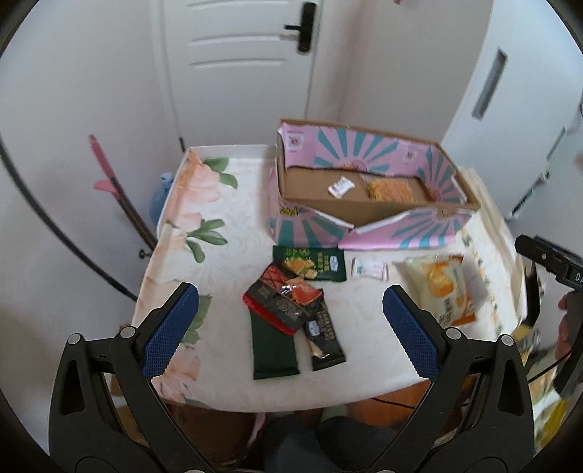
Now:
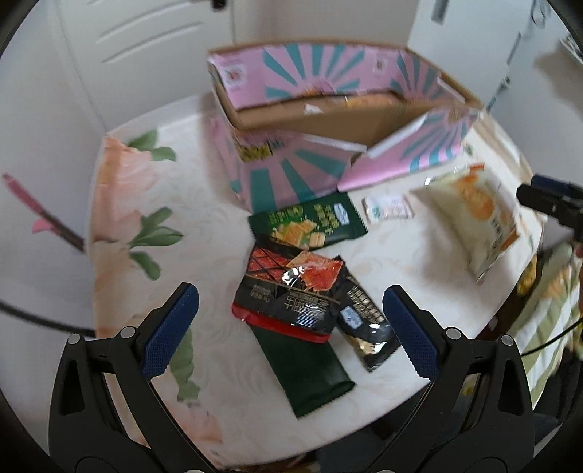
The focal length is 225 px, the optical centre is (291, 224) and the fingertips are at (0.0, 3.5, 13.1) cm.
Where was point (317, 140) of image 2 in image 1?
[324, 215]
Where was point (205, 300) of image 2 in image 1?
[227, 286]
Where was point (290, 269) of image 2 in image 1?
[287, 285]
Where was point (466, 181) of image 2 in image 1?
[435, 266]
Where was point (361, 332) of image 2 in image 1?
[316, 340]
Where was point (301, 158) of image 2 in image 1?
[315, 222]
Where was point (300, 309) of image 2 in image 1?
[283, 309]
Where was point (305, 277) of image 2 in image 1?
[294, 292]
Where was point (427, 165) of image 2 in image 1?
[417, 246]
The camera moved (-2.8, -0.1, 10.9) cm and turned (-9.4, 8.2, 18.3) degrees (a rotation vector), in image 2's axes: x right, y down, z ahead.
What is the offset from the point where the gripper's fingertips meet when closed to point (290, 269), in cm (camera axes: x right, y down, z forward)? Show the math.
Same point in image 1: (287, 285)
Lens distortion: small
Without the rotation = (287, 285) rotated by (9.4, -8.2, -18.3) degrees = (269, 251)
Shift in x = 269 − 290 = -21 px
Pixels from centre = 269 − 291 = -22 px
Depth = (focal length × move right − pixels from centre × move ahead) / shift = (225 × (-2.8) − (-22) × 10.9) / (-21) = (-630 − (-239.8)) / (-21) = -390.2 / (-21) = 18.6 cm
Right of the camera = (x − centre x) × depth / focal length = (290 − 291) × 18.6 / 225 = -0.1 cm
Down from the camera = (y − centre y) × depth / focal length = (269 − 224) × 18.6 / 225 = 3.7 cm
Offset = (right, down, depth) − fingertips = (-0.1, 3.7, 18.6) − (0.0, 3.5, 13.1) = (-0.1, 0.2, 5.5) cm
Between the fingers? no
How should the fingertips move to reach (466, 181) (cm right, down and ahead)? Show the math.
Same point in image 1: (435, 266)
Lens distortion: too large to triangulate
Depth by eye ≈ 19.6 cm
Right of the camera ≈ 20.0 cm
Down from the camera ≈ -4.8 cm
Offset = (right, down, depth) − fingertips = (20.0, -4.8, 19.6) − (0.0, 3.5, 13.1) = (20.0, -8.3, 6.5) cm
Between the fingers? no
